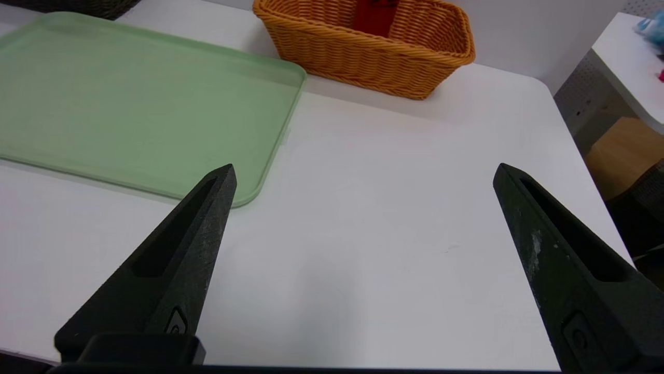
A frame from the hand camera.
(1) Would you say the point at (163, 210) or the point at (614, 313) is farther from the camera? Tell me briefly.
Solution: The point at (163, 210) is deeper.
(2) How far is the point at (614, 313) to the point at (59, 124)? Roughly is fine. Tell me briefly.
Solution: Looks like 46 cm.
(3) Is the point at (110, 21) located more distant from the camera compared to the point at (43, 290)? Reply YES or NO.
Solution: YES
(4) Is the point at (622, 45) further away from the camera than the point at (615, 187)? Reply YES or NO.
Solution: NO
